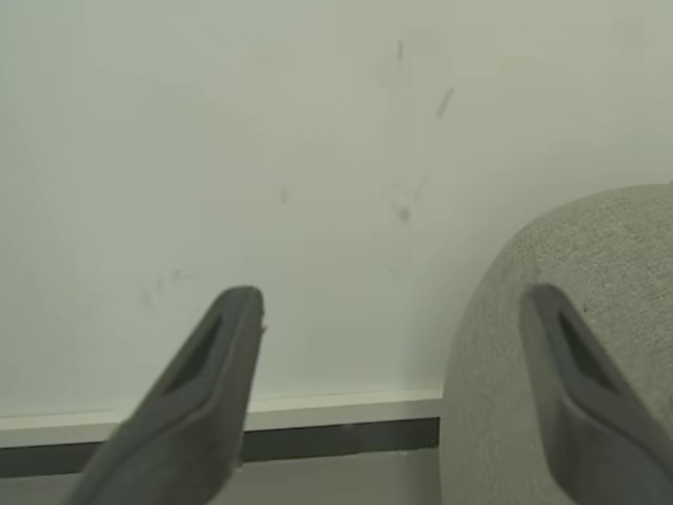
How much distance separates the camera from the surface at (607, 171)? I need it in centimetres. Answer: 47.0
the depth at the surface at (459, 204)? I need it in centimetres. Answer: 48.7
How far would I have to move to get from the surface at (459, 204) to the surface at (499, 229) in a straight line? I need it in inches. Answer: 1.6
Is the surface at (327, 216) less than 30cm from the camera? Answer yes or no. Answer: no
